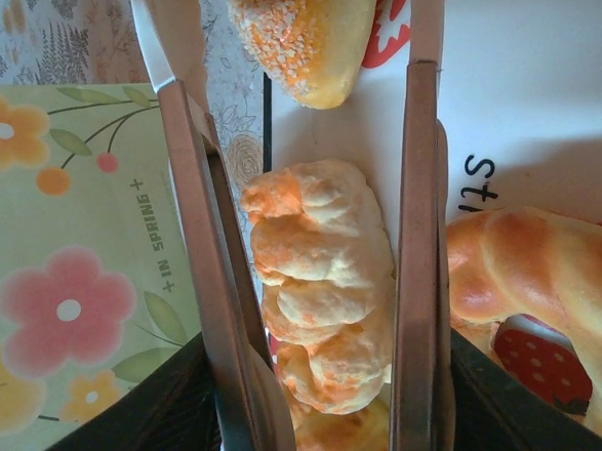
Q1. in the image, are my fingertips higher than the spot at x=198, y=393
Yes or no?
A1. Yes.

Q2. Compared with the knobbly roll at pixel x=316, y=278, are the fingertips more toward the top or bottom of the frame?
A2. Bottom.

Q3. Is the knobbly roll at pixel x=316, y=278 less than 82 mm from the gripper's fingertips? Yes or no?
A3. Yes.

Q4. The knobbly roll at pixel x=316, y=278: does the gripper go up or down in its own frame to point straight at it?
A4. Down.

